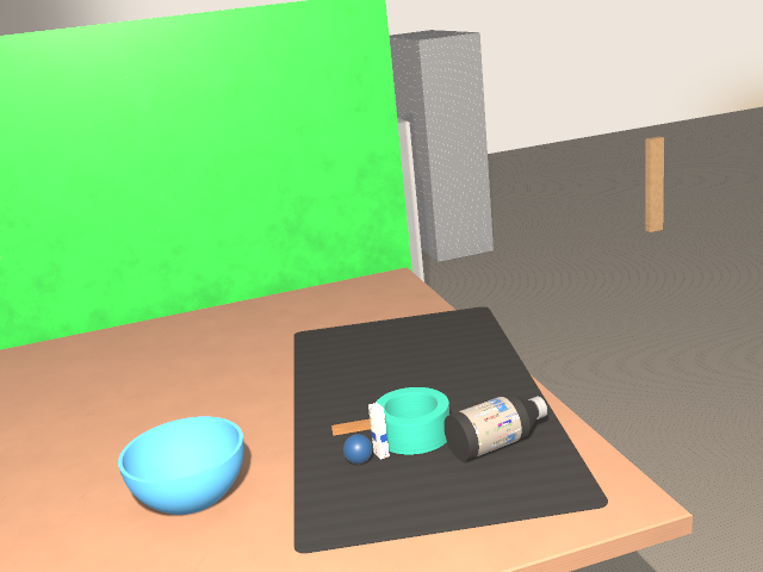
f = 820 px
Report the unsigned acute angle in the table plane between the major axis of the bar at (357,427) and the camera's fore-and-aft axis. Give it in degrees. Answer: 83
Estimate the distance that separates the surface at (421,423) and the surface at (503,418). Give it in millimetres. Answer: 112
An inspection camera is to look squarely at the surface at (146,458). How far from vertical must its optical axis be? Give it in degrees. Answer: 70
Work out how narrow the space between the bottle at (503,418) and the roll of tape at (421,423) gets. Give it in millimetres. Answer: 9
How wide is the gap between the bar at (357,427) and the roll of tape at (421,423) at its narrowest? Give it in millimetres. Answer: 11
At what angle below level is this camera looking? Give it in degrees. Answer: 20
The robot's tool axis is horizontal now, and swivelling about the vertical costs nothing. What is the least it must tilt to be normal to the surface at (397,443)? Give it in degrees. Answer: 0
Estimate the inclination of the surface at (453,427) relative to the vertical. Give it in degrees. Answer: 1
